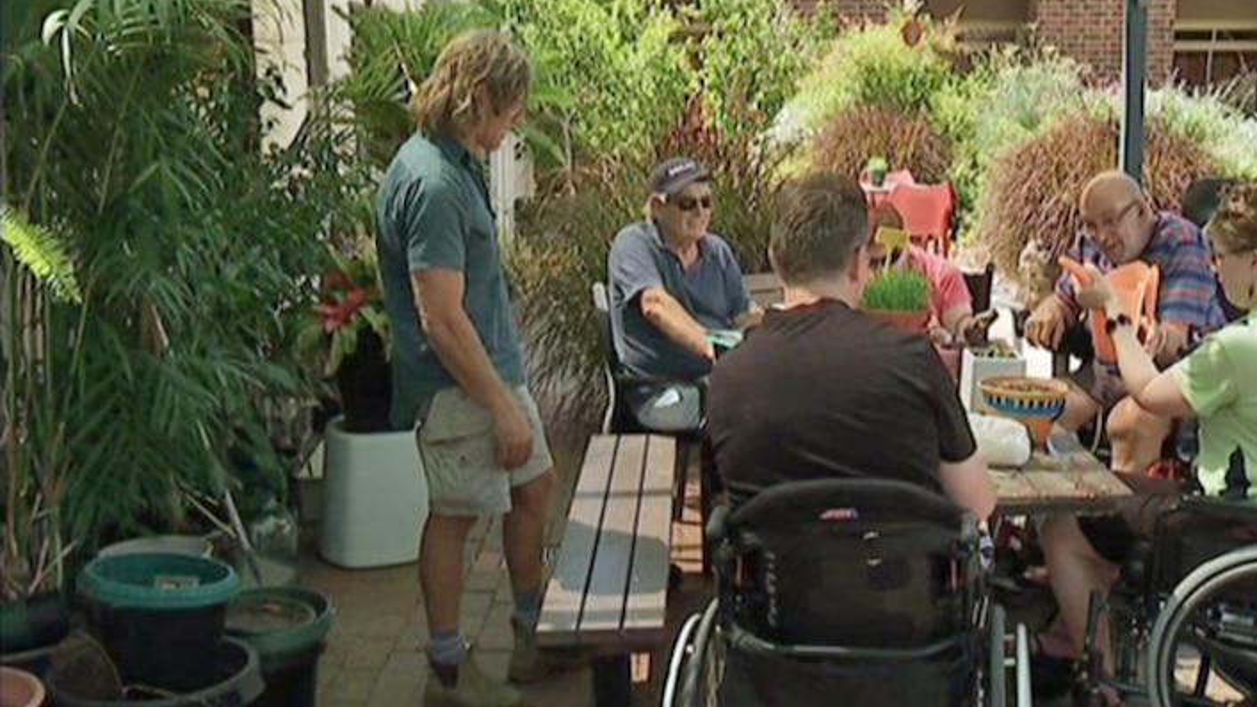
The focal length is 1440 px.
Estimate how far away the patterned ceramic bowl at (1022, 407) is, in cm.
285.2
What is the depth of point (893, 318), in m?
3.234
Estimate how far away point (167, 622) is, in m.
2.607
